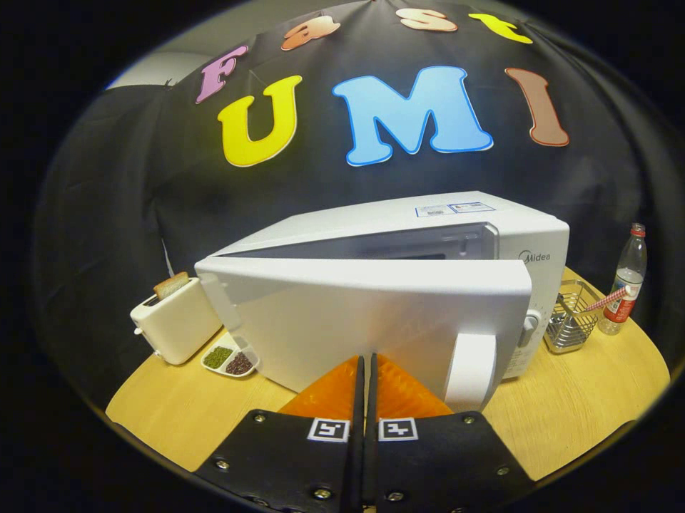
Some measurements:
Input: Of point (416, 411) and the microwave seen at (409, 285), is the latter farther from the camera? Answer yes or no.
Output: Yes.
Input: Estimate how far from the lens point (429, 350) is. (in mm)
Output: That's 118 millimeters.
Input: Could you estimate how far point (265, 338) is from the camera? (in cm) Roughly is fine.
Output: That's 21 centimeters.
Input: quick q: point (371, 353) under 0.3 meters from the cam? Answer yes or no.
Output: Yes.
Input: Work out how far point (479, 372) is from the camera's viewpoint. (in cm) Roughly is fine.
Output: Estimated at 8 centimeters.
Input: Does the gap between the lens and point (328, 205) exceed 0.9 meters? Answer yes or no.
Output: No.
